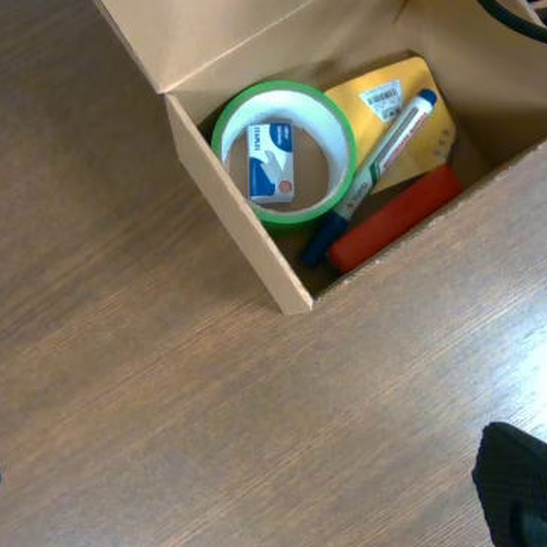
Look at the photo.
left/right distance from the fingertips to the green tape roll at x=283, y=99 26 millimeters right.
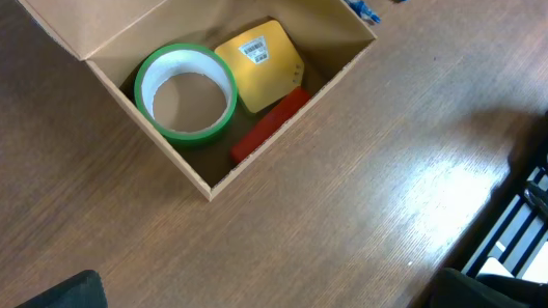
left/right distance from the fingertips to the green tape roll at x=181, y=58 87 millimeters left.
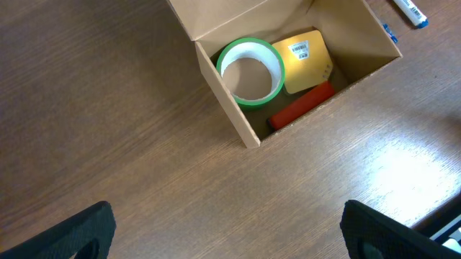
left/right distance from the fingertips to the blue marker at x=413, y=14 282 millimeters right.
